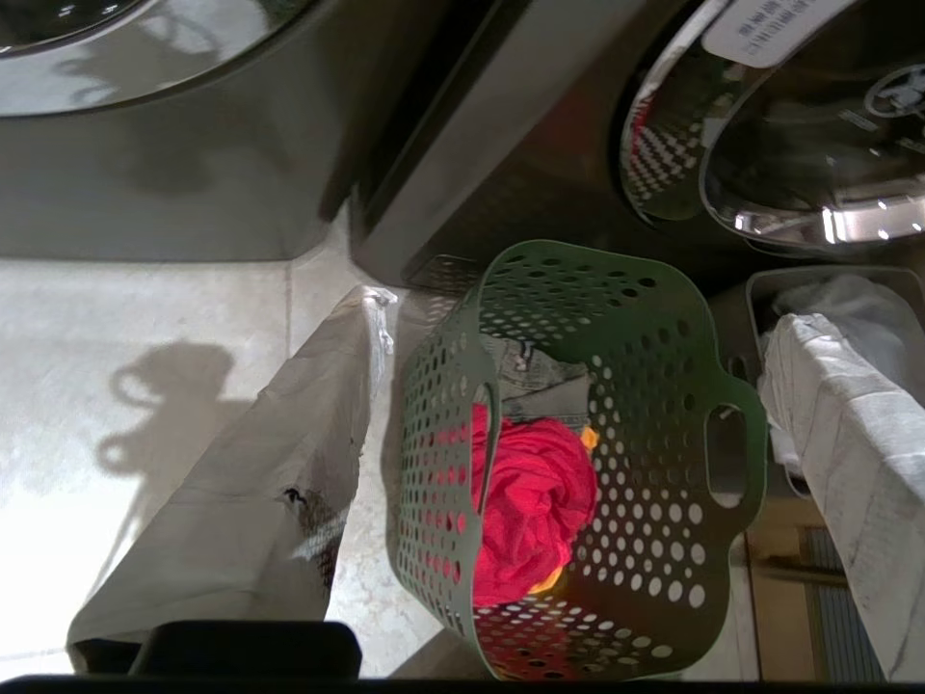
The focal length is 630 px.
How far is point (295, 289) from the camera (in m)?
0.760
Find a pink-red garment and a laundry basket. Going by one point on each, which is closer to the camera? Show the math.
Pink-red garment: at (542, 478), depth ≈ 63.3 cm
Laundry basket: at (606, 309), depth ≈ 73.3 cm
Comparison: 63.3 < 73.3
Closer: pink-red garment
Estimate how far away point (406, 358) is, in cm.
80.0
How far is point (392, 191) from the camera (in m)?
0.628
